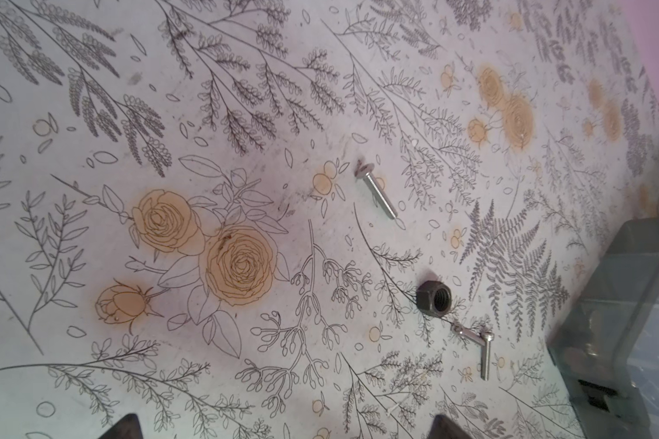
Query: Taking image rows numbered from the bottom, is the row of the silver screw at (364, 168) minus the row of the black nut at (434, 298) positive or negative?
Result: Positive
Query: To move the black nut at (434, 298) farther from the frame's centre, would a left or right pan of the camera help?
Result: Left
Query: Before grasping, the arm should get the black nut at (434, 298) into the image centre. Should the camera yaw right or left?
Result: Right
